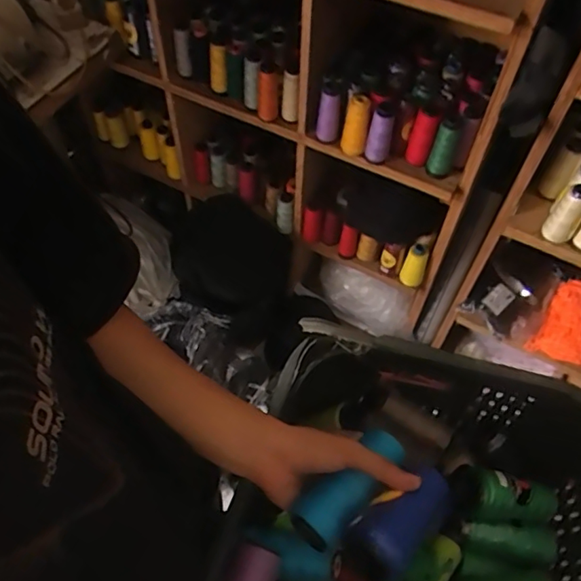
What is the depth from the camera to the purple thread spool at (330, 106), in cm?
105.6
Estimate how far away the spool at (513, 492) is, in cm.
64.6
